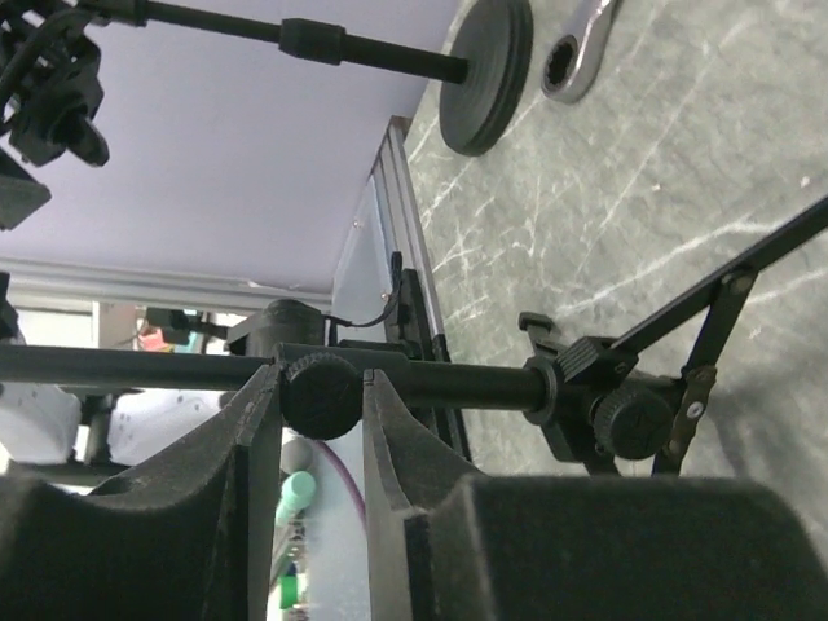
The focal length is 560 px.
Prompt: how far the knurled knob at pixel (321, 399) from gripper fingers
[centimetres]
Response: About 1.1 cm.

